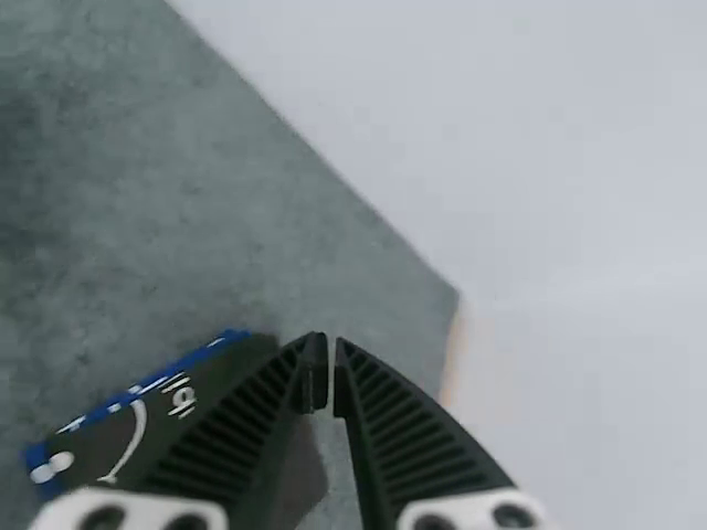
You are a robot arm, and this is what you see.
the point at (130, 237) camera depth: 15 in
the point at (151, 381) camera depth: 14 in
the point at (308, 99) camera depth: 19 in
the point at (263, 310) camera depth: 18 in
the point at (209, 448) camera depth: 4 in
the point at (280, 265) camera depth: 19 in
